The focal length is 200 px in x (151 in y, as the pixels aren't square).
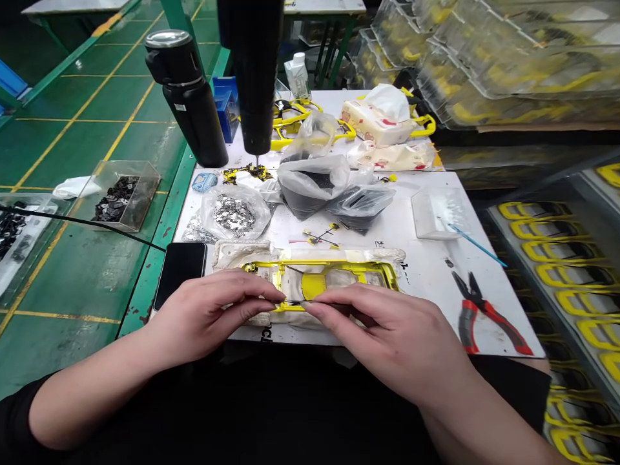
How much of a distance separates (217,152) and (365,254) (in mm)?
419

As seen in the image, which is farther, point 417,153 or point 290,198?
point 417,153

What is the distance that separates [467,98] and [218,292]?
2.553 ft

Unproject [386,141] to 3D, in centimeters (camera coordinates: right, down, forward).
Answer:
(17.4, -29.0, 55.8)

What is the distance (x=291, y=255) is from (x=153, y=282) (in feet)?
0.87

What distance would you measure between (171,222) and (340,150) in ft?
1.59

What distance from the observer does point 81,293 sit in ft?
0.93

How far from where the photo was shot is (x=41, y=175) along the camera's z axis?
0.36m

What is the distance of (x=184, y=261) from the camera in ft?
1.06

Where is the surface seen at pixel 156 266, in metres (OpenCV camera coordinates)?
(-0.289, 0.086, 0.329)

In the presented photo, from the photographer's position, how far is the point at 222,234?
0.35 metres

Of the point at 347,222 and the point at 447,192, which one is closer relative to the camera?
the point at 347,222

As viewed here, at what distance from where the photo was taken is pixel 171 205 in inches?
15.68

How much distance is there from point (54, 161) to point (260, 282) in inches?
28.70

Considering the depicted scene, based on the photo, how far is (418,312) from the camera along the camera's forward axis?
181 mm

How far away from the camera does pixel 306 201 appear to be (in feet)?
1.32

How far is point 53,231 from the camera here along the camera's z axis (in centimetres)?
31.9

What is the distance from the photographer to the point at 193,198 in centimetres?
40.3

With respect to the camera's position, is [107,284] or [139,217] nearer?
[107,284]

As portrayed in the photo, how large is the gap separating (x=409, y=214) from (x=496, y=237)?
80.1 centimetres

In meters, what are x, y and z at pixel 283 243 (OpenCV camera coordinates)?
(-0.053, 0.027, 0.390)
